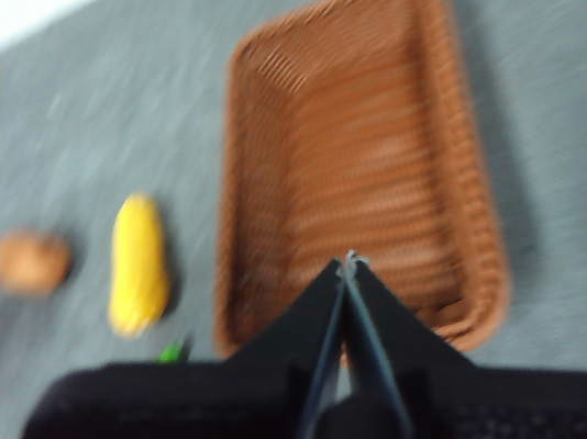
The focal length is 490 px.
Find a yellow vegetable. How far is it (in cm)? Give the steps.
Position in the image: (140, 261)
Endpoints: (112, 264), (167, 267)
Apparent span = sqrt((167 - 112)^2 + (267 - 264)^2) = 55 px
Real span ≈ 4.7 cm
Depth = focal length * real span / apparent span = 490 * 4.7 / 55 = 41.9 cm
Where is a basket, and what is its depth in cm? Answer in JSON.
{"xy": [360, 155], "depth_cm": 39.6}
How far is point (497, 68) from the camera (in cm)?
39.4
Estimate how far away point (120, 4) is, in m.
0.699
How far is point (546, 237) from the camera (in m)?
0.326
